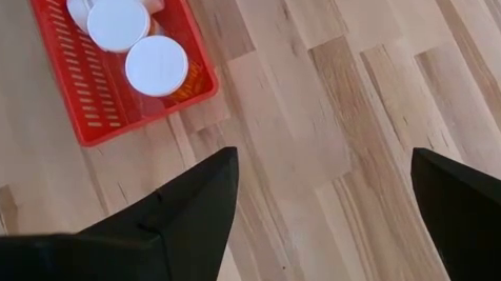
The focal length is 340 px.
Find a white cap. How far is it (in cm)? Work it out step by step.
Location: (157, 62)
Edges: (125, 66), (187, 66)
Size in the image = 187 - 125 = 62 px
Actual size ~ 4.5 cm
Depth = focal length * actual size / size in the image = 340 * 4.5 / 62 = 24.7 cm
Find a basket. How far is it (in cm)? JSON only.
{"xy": [109, 109], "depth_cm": 30.0}
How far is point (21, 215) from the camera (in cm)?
30.3
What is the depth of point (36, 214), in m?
0.303
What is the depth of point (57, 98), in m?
0.316
